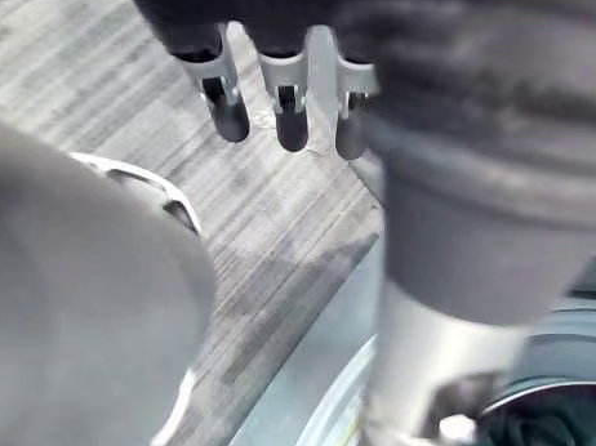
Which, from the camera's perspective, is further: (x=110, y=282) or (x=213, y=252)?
(x=213, y=252)

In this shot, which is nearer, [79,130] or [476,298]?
[476,298]

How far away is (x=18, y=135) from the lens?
0.452ft

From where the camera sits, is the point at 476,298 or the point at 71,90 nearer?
the point at 476,298

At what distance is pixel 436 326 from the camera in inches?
2.74

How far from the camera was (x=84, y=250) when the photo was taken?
0.140 m

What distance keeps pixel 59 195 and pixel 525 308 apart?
5.43 inches

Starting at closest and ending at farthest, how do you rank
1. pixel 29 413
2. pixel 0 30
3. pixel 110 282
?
pixel 29 413 → pixel 110 282 → pixel 0 30

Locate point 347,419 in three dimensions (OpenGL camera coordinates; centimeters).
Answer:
(5.0, -19.5, -38.6)

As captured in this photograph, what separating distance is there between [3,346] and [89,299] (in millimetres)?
28

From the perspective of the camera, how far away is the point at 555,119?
0.047m

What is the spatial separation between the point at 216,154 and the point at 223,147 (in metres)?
0.015

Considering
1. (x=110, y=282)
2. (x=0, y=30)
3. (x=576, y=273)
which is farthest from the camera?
(x=0, y=30)

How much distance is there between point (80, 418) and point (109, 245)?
0.058 meters

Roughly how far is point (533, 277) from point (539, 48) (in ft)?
0.113

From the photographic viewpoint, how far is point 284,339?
60.1 cm

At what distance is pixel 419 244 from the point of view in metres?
0.063

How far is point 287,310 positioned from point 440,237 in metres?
0.562

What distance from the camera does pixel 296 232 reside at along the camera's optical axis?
24.36 inches

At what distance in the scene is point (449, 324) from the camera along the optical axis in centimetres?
6.8

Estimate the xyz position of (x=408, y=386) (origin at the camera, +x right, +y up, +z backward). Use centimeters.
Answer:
(2.4, -3.5, -8.3)

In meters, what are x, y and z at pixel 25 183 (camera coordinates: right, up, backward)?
(-0.081, 0.012, -0.126)

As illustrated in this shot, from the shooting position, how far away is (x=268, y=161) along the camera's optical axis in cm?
61.4
